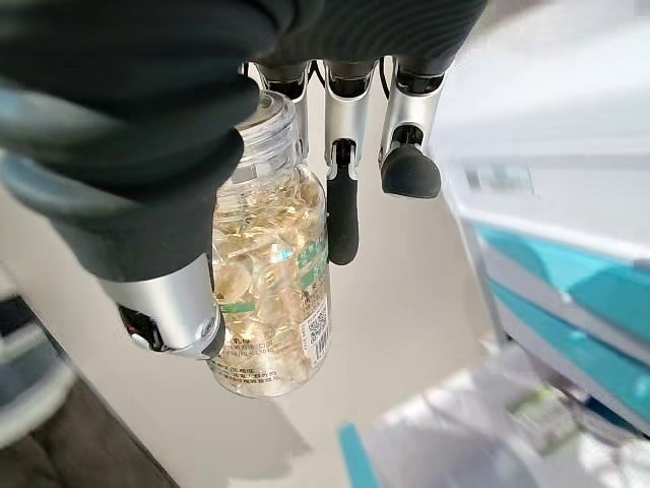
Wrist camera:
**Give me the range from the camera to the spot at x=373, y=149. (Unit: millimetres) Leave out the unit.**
573

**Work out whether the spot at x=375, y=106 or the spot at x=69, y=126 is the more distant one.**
spot at x=375, y=106

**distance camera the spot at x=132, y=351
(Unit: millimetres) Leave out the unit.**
616

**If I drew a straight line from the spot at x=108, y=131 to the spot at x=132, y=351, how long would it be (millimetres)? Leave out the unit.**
702

